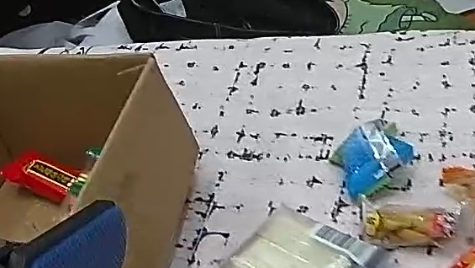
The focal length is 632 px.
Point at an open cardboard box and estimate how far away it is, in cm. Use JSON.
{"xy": [150, 142], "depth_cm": 32.6}
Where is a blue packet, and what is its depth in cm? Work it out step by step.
Position in the image: (374, 156)
Edge pixels: (340, 171), (411, 143)
Apparent span = √((411 - 340)² + (171 - 143)²) = 76 px
True span ≈ 4.5 cm
Depth = focal length × true span / apparent span = 632 × 4.5 / 76 = 37.4 cm
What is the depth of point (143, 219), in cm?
30.6
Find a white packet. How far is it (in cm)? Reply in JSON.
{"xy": [301, 264], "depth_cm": 30.8}
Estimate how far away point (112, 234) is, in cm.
11.6
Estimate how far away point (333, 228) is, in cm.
36.0
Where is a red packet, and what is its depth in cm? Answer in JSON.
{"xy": [42, 175], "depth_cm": 38.4}
